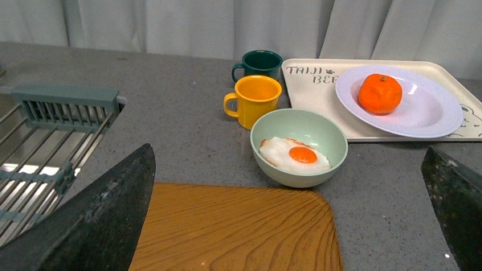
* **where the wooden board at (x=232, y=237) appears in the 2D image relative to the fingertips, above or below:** below
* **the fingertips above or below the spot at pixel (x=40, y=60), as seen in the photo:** below
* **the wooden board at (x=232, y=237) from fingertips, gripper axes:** left: 4 centimeters; down: 26 centimeters; forward: 16 centimeters
